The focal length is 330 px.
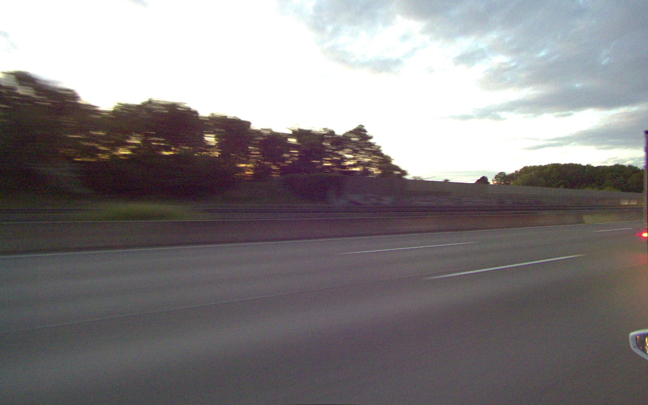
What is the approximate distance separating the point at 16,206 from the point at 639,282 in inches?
1461

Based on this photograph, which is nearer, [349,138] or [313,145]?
[313,145]

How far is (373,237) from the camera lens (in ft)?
48.8

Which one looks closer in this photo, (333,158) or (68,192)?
(68,192)

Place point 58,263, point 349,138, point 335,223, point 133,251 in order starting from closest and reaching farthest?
point 58,263, point 133,251, point 335,223, point 349,138

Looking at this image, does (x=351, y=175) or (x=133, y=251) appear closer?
(x=133, y=251)

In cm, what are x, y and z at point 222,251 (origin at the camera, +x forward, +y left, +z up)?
(1015, 317, -136)

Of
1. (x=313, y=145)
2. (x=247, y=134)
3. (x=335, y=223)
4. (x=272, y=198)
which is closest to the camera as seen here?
(x=335, y=223)

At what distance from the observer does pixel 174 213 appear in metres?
13.5

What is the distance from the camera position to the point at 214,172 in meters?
37.4

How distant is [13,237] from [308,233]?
943 centimetres

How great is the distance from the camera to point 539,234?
54.7 feet

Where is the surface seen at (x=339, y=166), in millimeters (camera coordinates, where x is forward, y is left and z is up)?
(52074, -2058, 5825)

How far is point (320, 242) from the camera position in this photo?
12.8 m

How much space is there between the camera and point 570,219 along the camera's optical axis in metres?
27.3

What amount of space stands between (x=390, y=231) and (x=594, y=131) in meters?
8.78

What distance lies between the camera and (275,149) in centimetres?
4752

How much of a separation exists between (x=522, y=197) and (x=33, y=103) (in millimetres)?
76444

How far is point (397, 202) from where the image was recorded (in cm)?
4731

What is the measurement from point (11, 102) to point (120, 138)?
1172 cm

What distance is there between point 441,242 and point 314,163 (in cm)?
3753

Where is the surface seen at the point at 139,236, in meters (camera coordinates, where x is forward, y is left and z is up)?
(11.01, 6.19, -0.99)

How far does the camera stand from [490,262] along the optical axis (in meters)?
8.78
